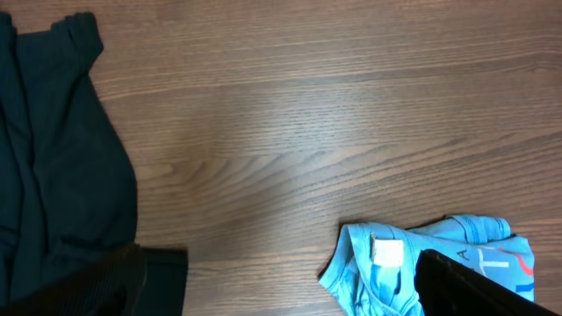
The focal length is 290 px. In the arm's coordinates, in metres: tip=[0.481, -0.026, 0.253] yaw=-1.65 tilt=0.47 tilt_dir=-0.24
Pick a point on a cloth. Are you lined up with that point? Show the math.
Cloth: pixel (371, 289)
Going straight down, the gripper lands at: (264, 187)
Error right in the picture ≈ 0.123 m
Error up in the picture ≈ -0.113 m
Picture right, in the arm's axes = (cos(yaw), sin(yaw)) = (cos(-1.65), sin(-1.65)) = (-0.079, -0.997)
Picture up, in the arm's axes = (-sin(yaw), cos(yaw)) = (0.997, -0.079)
Move = error right × picture right + error up × picture up = 0.123 × (-0.079, -0.997) + (-0.113) × (0.997, -0.079) = (-0.122, -0.114) m
Target = tip + move = (0.481, -0.026) + (-0.122, -0.114) = (0.359, -0.140) m
Distance to move = √((-0.122)² + (-0.114)²) = 0.167 m
Lined up (within 0.02 m)? 0.167 ≥ 0.02, so no
